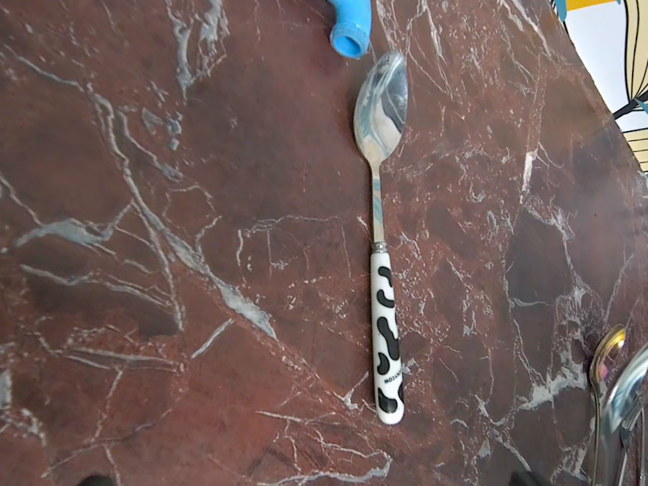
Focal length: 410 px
Tell me whether the point at x=482, y=455 is closer to the camera than the point at x=43, y=397.
(1) Yes
(2) No
2
Distance, the point at x=352, y=229 to the point at x=43, y=397?
(1) 0.090 m
(2) 0.054 m
(3) 0.248 m
(4) 0.149 m
4
Does the point at x=245, y=113 or the point at x=359, y=122 sit farther from the camera?
(1) the point at x=359, y=122
(2) the point at x=245, y=113
1
